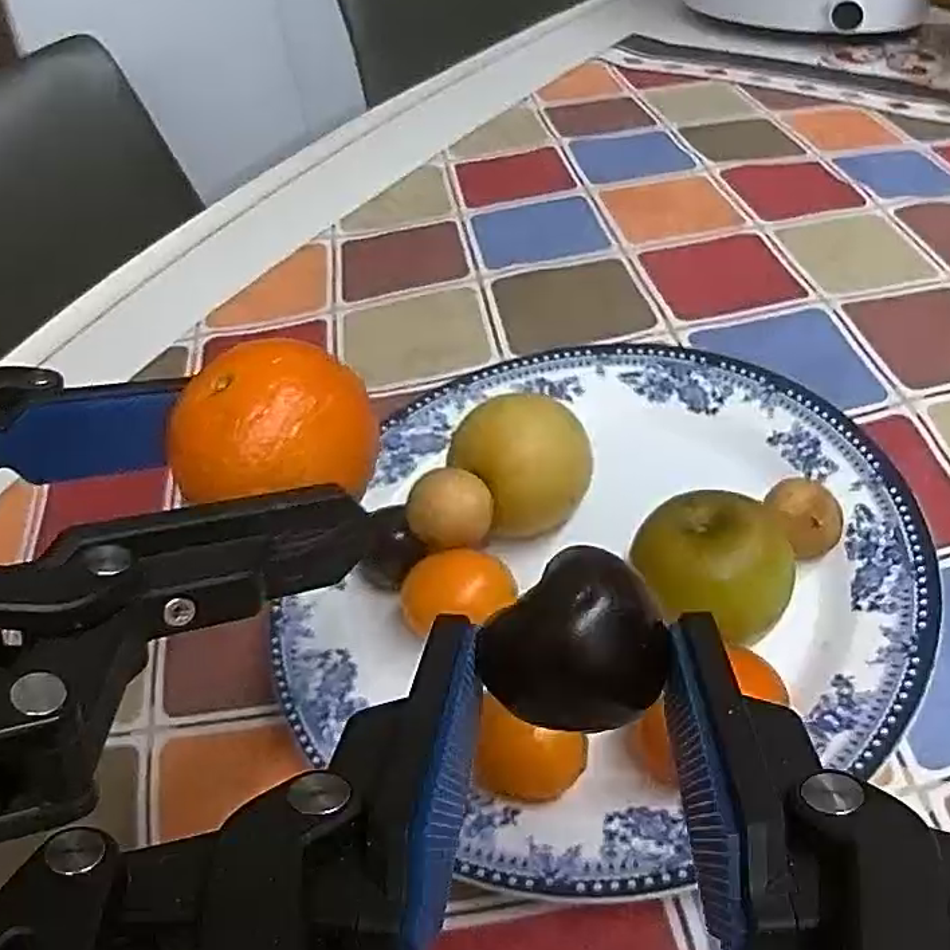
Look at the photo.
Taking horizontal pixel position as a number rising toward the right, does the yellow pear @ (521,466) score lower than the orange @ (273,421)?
no
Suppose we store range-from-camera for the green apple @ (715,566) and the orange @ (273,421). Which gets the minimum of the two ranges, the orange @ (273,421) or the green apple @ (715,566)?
the orange
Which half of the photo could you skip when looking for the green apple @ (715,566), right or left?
left
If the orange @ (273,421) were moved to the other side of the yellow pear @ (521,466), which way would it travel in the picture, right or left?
right
